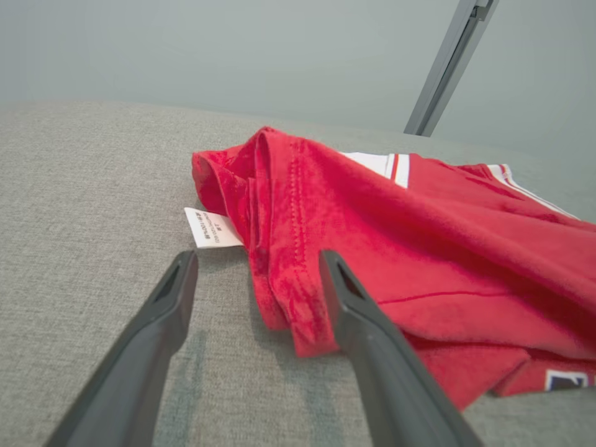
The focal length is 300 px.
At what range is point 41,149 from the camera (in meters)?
0.221

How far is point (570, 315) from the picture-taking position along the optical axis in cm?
14.0

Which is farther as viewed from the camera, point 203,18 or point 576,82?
point 576,82

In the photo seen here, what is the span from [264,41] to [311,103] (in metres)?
0.140

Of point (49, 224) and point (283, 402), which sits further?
point (49, 224)

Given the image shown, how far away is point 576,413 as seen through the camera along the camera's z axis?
0.136 meters

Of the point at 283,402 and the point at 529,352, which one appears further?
the point at 529,352

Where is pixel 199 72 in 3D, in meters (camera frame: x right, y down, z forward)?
(-0.179, -0.276, 0.546)

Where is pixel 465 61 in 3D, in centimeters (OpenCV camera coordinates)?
(30.9, -30.1, 59.6)

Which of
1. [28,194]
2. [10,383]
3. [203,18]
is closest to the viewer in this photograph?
[10,383]

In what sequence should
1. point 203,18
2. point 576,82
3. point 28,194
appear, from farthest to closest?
point 576,82 > point 203,18 > point 28,194

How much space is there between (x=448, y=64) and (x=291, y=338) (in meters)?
0.647

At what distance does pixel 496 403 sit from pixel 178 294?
144 millimetres

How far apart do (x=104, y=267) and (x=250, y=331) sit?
83 mm

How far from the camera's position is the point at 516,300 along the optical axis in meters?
0.143

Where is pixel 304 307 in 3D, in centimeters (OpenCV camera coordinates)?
(0.3, 3.3, 12.2)

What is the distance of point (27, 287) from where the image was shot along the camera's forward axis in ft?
0.427

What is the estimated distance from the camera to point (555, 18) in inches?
21.56

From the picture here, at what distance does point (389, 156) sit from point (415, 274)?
0.156 meters

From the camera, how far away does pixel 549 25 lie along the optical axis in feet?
1.823

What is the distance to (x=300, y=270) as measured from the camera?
133mm

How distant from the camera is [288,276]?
0.427 ft

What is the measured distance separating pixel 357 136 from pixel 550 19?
1.628 ft
